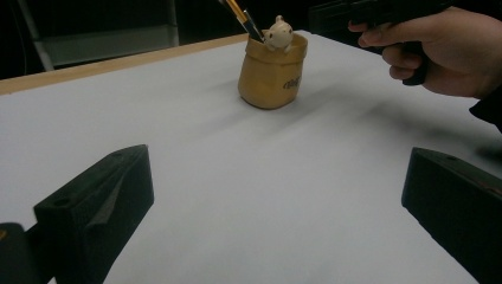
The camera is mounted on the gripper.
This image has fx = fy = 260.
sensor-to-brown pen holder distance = 12 inches
